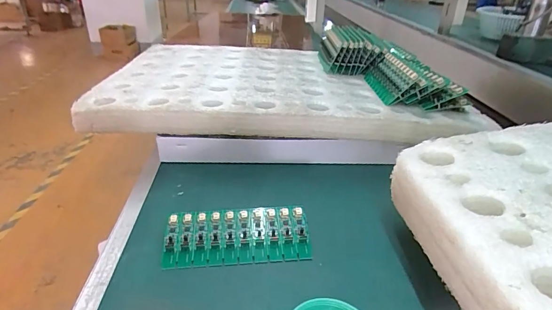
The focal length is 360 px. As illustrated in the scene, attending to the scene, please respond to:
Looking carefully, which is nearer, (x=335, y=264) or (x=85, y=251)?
(x=335, y=264)

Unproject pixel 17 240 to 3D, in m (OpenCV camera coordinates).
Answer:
(-1.056, 0.349, 1.481)

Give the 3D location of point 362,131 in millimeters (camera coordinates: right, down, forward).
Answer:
(109, -29, 457)

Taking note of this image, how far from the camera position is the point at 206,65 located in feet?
2.068

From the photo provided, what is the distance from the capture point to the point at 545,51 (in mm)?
963

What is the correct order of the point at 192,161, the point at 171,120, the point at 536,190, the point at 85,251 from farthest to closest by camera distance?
the point at 85,251
the point at 192,161
the point at 171,120
the point at 536,190

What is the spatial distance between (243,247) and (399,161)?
0.542 feet

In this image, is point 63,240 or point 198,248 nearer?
point 198,248

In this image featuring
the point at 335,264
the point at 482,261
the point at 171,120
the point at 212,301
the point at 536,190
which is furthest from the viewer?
the point at 171,120

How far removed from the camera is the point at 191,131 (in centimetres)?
45.8

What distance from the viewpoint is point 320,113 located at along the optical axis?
45.0cm

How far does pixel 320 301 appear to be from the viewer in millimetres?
287

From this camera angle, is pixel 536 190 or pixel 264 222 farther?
pixel 264 222

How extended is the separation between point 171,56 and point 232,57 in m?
0.122

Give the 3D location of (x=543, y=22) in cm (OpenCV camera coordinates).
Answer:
(70.7, -35.1, 95.7)

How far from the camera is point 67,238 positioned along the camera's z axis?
153.5 centimetres

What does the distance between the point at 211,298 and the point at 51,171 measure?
2.018 meters

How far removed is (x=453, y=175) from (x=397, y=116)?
180 millimetres

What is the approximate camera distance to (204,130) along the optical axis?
45.7 centimetres

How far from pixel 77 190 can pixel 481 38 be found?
184.3cm

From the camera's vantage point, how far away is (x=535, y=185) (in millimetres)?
258

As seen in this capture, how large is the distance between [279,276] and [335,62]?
0.386 m

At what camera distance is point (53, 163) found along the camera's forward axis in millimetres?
2013
